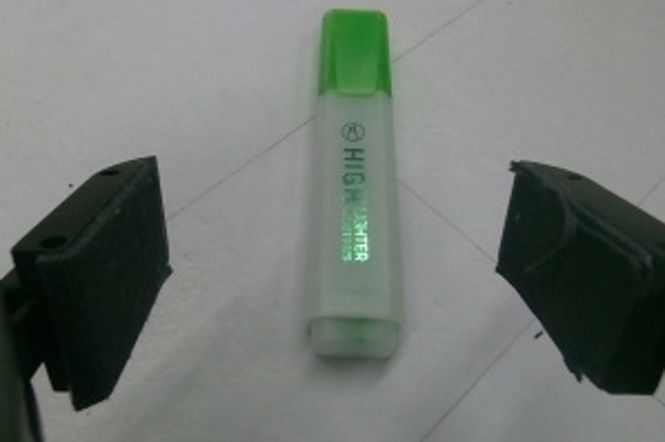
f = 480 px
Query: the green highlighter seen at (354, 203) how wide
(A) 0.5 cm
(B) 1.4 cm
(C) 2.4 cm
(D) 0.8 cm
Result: C
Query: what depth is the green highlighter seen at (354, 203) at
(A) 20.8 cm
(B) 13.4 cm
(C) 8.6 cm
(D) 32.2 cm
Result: B
